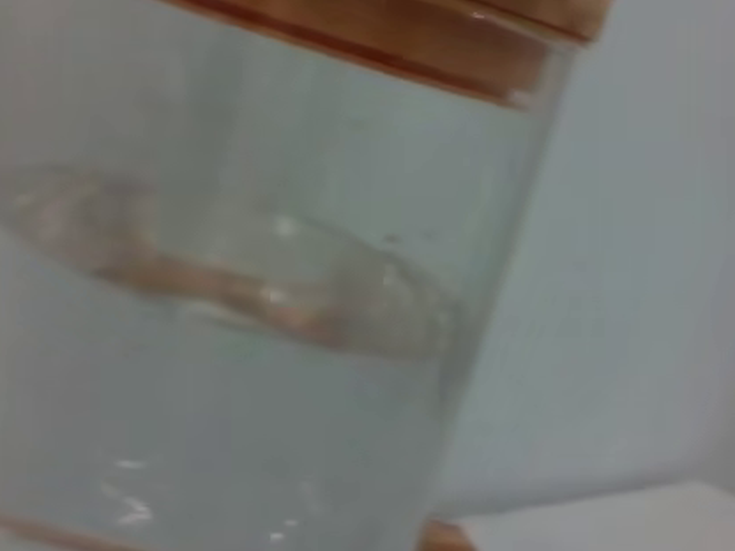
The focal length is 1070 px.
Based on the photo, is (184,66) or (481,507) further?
(481,507)

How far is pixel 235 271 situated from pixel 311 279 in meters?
0.021

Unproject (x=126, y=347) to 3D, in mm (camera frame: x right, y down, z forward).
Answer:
(-58, 17, 255)

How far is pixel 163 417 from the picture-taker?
0.259 m

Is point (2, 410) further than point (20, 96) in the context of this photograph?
No

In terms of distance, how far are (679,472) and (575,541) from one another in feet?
0.522

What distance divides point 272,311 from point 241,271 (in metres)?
0.012

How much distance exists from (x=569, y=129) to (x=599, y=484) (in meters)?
0.288

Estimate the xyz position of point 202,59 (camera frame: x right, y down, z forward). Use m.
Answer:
(-0.038, -0.049, 0.242)

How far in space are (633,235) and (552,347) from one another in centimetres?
8.3

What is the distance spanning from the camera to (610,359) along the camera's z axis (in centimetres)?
70.0

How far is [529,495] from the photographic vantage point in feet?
2.335

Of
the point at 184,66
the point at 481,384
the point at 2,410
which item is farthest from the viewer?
the point at 481,384

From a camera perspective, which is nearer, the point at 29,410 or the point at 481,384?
the point at 29,410

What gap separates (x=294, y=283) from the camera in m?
0.253

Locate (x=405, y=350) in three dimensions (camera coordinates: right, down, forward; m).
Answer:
(0.009, 0.018, 0.259)

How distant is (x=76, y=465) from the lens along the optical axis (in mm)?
273

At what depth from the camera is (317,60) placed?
0.775 ft

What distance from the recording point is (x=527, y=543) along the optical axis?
0.671 meters

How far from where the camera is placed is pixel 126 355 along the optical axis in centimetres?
25.6

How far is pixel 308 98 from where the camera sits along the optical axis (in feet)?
0.795

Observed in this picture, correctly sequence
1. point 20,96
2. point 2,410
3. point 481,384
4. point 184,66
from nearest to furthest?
1. point 184,66
2. point 2,410
3. point 20,96
4. point 481,384

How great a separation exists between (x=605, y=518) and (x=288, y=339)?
0.550 metres
